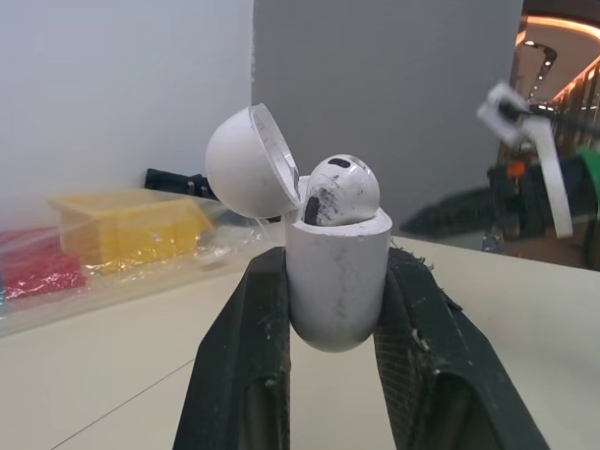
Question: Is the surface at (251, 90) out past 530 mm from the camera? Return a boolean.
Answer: true

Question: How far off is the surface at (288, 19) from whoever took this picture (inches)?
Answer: approx. 32.8 in

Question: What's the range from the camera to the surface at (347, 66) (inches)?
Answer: approx. 31.8 in

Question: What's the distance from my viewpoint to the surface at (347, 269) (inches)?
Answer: approx. 2.8 in

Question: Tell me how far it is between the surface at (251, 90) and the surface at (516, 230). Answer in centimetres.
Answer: approx. 75.6 cm

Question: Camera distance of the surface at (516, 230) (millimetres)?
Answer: approx. 261 mm

